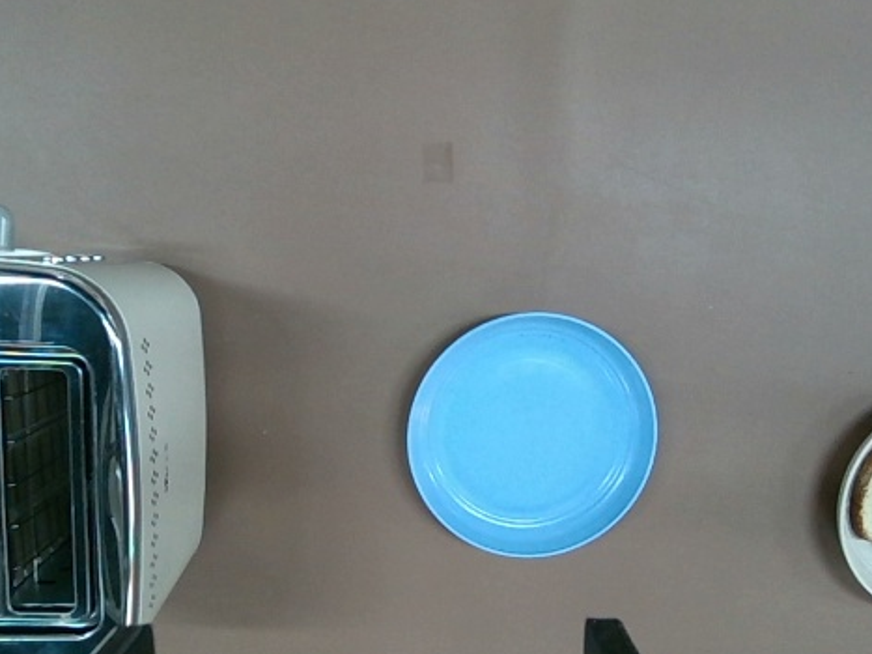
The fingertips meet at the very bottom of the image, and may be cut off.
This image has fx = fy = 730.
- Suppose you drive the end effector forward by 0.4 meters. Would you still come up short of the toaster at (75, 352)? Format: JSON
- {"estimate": false}
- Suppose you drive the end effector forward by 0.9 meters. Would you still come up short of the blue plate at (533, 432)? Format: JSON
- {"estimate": false}
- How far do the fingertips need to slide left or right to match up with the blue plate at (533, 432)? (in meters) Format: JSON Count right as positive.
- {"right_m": 0.100}
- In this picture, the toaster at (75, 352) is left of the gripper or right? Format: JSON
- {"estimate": "left"}
